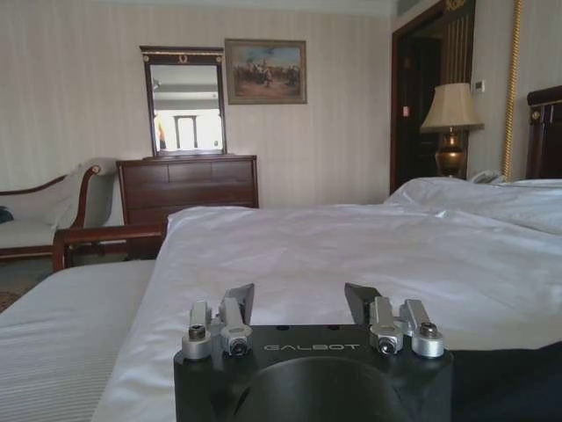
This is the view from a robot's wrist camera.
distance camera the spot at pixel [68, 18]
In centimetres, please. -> Somewhere near 297.6 centimetres.
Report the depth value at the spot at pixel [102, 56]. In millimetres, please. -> Its depth is about 3078 millimetres.
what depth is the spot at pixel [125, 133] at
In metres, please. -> Roughly 3.209 metres.
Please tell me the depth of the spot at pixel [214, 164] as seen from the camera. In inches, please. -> Around 118.0 inches.
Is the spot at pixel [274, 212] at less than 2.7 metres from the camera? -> Yes
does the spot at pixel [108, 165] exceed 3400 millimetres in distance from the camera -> No
